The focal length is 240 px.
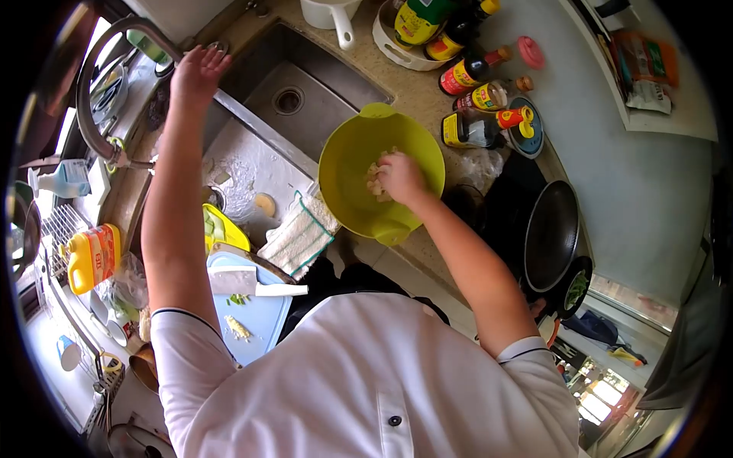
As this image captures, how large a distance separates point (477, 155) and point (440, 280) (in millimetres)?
338

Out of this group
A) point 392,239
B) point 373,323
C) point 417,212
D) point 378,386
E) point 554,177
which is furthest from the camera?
point 554,177

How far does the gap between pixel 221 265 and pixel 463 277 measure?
50.4cm

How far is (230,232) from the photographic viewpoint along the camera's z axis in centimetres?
53.6

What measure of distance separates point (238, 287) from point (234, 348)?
199 mm

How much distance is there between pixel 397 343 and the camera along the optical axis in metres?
0.269

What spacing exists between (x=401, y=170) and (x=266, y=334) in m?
0.498

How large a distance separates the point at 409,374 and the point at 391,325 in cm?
9.5

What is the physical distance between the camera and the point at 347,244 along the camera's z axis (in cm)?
128.3

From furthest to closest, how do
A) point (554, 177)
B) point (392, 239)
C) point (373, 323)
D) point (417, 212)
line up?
point (554, 177), point (392, 239), point (417, 212), point (373, 323)

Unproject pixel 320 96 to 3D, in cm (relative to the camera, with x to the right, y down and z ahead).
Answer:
(-16.2, -41.4, 65.8)

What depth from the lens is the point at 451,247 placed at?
359 millimetres

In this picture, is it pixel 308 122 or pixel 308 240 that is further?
pixel 308 122

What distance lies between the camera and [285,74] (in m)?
0.598

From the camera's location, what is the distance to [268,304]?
0.491m

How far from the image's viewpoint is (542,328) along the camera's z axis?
0.715 metres

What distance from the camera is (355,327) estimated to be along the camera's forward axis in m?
0.313

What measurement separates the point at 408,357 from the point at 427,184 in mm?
322

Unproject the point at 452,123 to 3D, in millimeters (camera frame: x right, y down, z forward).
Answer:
(179, -227, 465)

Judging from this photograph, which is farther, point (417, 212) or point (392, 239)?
point (392, 239)

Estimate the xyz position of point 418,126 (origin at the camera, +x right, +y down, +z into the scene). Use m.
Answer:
(0.092, -0.193, 0.421)

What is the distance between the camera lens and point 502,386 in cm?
17.9

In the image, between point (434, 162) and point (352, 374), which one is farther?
point (434, 162)
